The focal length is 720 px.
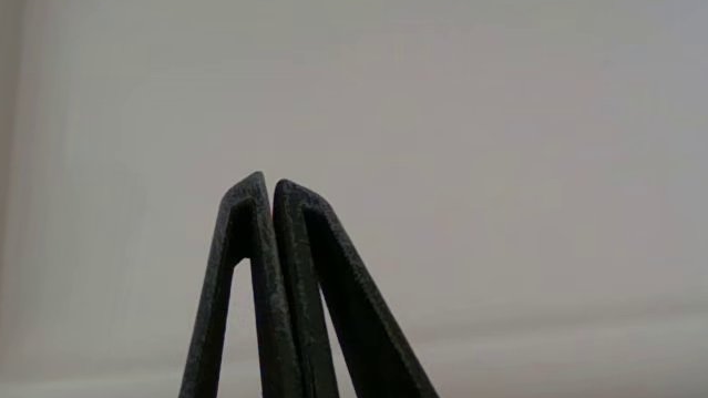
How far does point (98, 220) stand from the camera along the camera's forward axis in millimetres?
273

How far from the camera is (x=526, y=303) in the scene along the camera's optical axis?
276mm

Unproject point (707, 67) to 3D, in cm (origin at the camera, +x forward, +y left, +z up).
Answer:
(37.6, -16.5, 6.2)

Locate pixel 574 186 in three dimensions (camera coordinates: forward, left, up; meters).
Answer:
(0.317, -0.089, 0.005)

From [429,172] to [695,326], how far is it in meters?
0.111

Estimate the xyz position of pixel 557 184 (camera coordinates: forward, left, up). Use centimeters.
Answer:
(31.7, -8.3, 0.6)

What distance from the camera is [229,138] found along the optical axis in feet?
1.028

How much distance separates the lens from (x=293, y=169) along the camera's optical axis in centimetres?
30.6

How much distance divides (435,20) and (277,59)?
0.087 meters

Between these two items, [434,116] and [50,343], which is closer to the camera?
[50,343]

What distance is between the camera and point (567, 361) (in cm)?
24.8

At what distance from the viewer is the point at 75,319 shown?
242 mm

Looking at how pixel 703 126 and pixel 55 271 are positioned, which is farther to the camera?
pixel 703 126

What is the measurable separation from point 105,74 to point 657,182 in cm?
24.7

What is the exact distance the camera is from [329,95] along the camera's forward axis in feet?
1.111

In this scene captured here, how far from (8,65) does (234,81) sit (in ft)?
0.339

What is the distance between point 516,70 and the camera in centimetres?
36.3

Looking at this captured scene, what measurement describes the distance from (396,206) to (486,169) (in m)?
0.046

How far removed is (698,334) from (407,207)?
0.359 feet

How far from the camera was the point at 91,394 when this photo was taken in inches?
8.24
